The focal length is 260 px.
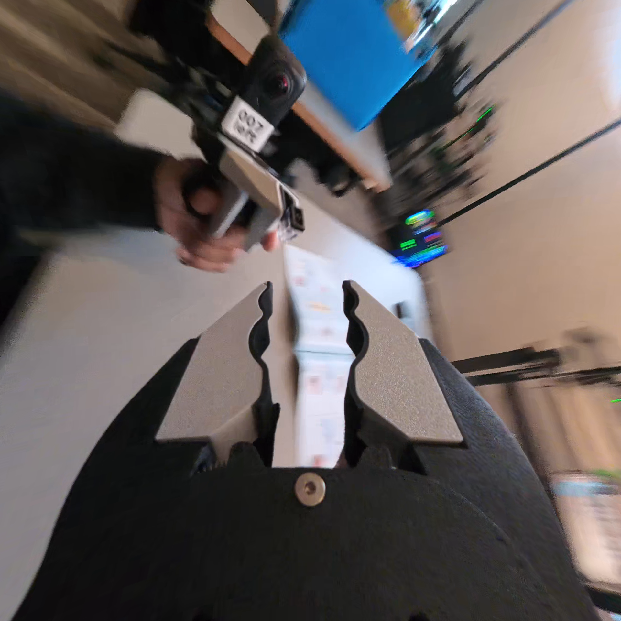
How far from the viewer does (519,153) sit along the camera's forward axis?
8.730 ft

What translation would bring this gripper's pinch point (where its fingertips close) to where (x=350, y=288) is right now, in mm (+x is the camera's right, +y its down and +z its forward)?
(21, 4, -27)

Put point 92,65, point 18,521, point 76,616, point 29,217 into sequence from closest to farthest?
1. point 76,616
2. point 18,521
3. point 29,217
4. point 92,65

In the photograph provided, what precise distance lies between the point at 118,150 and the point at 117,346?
0.571 ft

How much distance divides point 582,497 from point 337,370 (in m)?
1.311

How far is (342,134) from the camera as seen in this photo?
93.6 cm

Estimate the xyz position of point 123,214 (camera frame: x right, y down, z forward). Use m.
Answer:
(-0.171, -0.088, 0.239)

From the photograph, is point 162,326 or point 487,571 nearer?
point 487,571

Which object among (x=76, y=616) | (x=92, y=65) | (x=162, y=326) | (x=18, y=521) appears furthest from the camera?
(x=92, y=65)

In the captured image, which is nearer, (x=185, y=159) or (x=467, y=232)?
(x=185, y=159)

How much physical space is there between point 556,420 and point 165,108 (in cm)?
279.5

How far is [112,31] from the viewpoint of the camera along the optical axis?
1.327 metres

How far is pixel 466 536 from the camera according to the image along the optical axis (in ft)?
0.148

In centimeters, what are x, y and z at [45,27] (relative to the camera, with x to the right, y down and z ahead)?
(-112.2, -119.6, 110.3)

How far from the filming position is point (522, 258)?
2419mm

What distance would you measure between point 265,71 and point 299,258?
0.280 metres

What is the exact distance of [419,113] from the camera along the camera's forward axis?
120.5cm

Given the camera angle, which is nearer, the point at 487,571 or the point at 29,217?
the point at 487,571

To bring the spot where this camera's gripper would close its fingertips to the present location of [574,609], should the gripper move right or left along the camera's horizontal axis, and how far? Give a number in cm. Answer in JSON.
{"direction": "right", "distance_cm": 4.3}

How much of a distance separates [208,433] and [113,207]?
10.08 inches

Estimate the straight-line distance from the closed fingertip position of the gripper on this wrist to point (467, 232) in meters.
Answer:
3.326

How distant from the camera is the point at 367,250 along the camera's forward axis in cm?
66.8

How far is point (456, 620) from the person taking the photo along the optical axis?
37mm

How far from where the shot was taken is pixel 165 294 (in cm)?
29.3

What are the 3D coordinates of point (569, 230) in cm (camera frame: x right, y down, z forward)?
(219.4, -67.5, 220.5)

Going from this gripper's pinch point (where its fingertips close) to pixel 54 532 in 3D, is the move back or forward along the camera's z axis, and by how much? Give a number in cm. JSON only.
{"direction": "back", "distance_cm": 10.6}

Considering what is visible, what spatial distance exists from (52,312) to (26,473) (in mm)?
122
